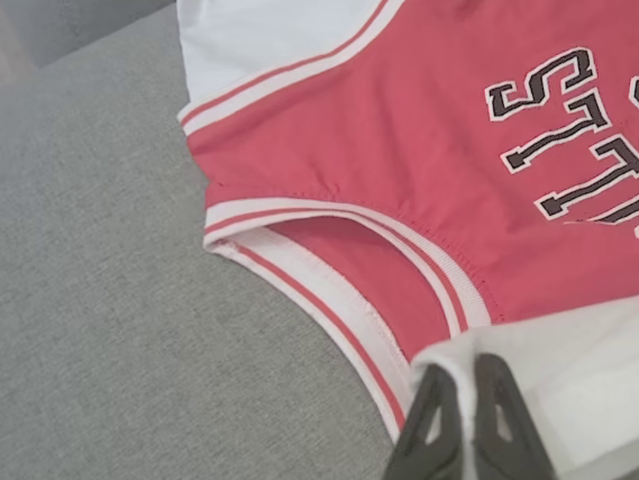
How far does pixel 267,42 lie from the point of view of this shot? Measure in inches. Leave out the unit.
13.6
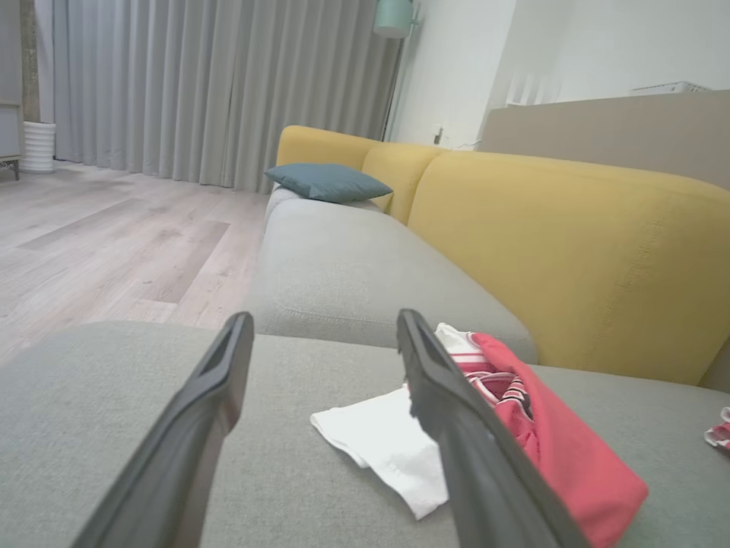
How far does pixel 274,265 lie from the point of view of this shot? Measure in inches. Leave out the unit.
31.2
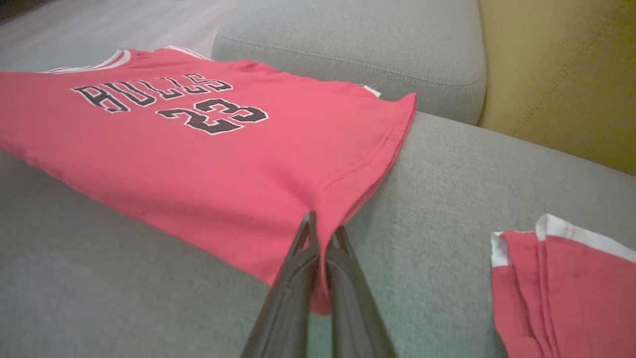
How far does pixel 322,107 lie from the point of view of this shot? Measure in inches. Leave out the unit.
11.0
